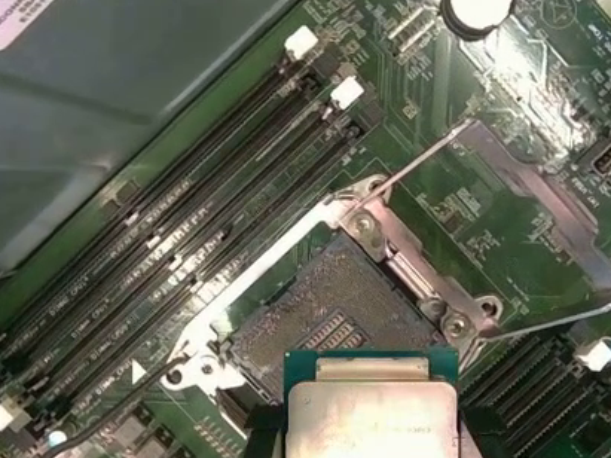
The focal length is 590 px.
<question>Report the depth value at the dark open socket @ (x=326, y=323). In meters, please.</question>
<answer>0.201 m.</answer>
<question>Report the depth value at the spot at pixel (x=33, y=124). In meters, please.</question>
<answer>0.129 m.</answer>
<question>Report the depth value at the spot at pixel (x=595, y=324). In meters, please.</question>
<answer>0.200 m.</answer>
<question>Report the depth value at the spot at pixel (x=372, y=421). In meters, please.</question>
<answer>0.143 m.</answer>
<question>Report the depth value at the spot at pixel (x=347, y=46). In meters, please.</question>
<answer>0.193 m.</answer>
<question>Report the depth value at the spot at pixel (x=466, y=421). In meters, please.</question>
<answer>0.134 m.</answer>
